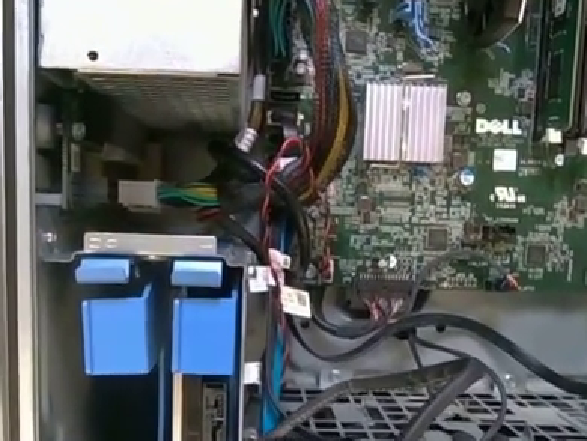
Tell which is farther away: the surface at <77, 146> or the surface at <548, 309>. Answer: surface at <548, 309>
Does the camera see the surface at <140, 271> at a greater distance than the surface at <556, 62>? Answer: no
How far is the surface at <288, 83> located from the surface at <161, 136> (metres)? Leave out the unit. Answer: 0.074
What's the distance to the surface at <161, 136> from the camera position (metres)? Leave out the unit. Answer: 0.321
